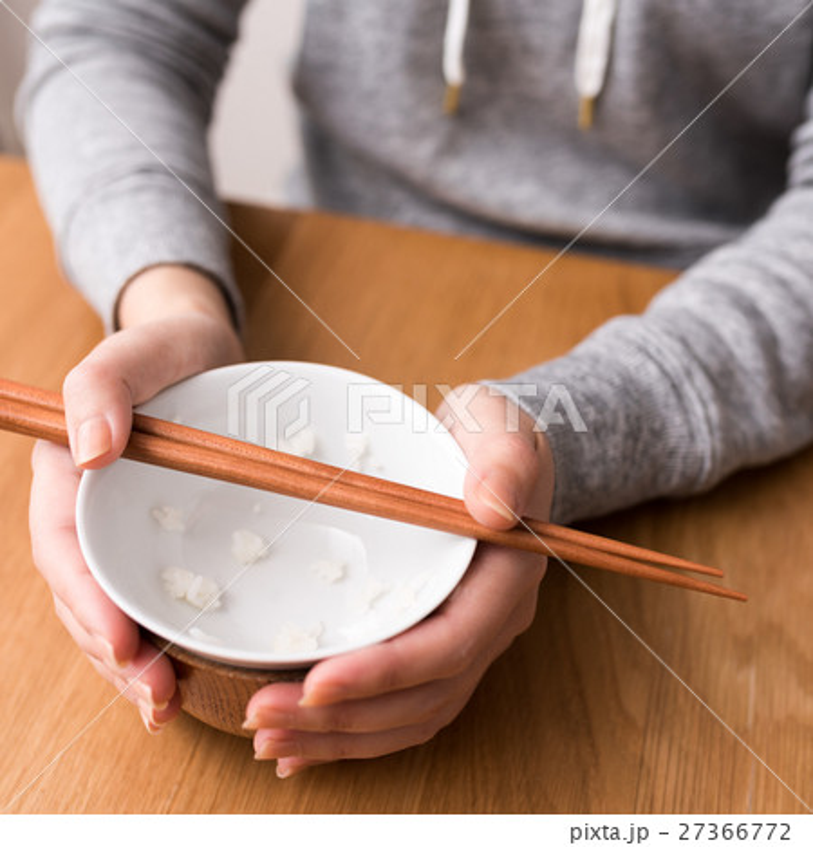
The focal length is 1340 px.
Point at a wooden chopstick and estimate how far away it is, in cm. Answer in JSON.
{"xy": [364, 483], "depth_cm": 37.6}
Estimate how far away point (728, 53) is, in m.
0.542
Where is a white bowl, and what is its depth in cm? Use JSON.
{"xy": [291, 528], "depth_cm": 40.4}
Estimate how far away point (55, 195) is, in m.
0.502
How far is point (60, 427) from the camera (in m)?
0.367
